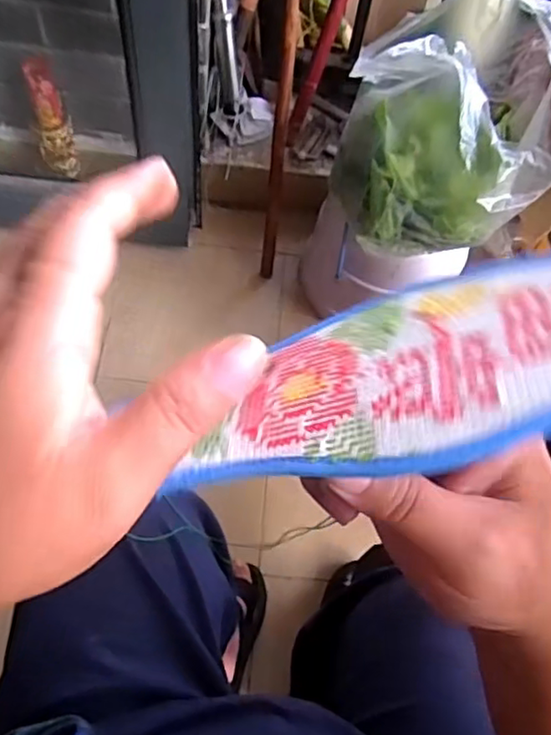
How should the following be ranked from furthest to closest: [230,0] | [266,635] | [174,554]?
1. [230,0]
2. [266,635]
3. [174,554]

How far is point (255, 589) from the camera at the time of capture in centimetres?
88.9

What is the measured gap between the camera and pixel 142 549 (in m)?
0.424

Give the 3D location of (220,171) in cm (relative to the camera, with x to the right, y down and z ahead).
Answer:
(-10.4, -36.6, 120.4)

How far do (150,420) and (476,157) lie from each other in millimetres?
746

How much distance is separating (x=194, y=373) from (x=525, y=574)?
0.409 feet

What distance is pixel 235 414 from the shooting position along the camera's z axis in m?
0.215

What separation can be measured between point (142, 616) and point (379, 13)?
1176 millimetres

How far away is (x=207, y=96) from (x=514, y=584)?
1118 mm

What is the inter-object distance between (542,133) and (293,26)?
36.4 cm

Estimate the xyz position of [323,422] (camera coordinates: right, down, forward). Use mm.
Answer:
(15, 17, 193)

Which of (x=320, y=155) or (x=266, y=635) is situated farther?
(x=320, y=155)

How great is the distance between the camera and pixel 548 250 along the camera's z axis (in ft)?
3.469

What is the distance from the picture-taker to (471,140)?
2.561 feet

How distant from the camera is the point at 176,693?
0.412 metres

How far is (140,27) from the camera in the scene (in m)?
0.826

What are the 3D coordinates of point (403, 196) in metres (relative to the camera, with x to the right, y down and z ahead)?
(0.176, -0.234, 0.878)

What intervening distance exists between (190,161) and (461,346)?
93.7 cm

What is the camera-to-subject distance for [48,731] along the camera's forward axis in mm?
333

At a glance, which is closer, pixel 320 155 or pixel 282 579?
pixel 282 579

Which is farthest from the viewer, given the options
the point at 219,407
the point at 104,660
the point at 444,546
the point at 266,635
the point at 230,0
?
the point at 230,0

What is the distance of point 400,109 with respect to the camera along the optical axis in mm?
843
